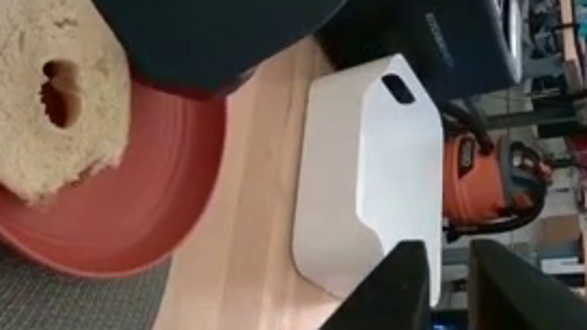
1. Of point <268, 46> and point <555, 29>, which sits deeper in the scene?
Point <555, 29>.
2. From this vantage point, how far off is point <484, 318>, in millimetres? A rough figure will do.
92 millimetres.
3. Give the depth of point <290, 57> relative to the camera. Answer in millimetres. A rough figure will do.
588 millimetres.
4. between point <1, 167> and point <255, 104> which is further from camera
Point <255, 104>.
5. Tell me the distance between the camera and point <93, 130>. Answer in millimetres. A rough figure will do.
348 millimetres.
